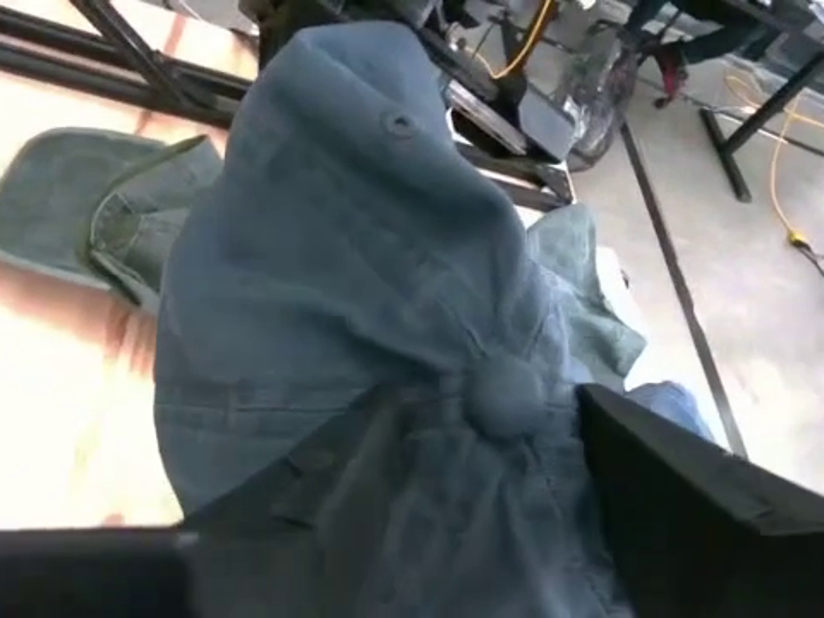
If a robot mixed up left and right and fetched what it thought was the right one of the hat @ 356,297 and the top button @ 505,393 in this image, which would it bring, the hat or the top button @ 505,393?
the hat

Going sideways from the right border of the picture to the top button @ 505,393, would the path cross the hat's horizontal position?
no

